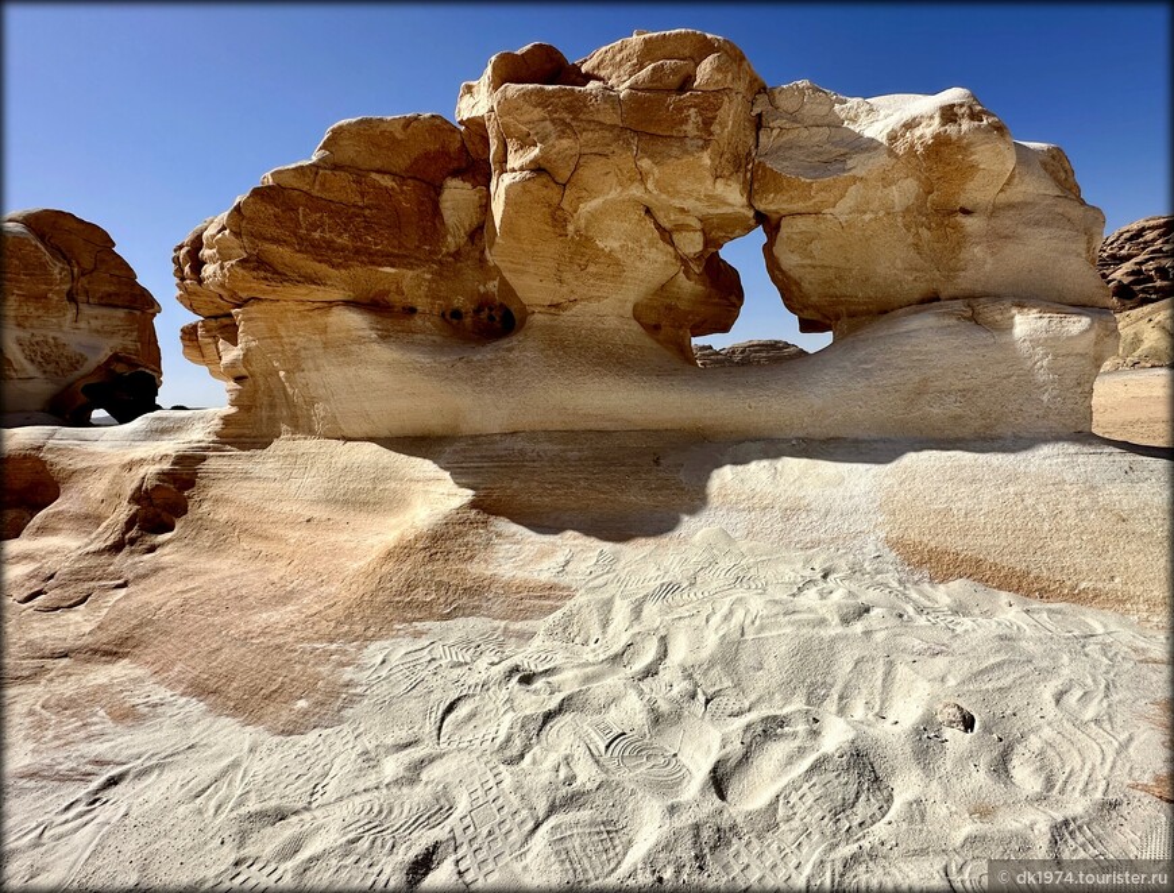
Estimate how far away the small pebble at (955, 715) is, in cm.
191.9
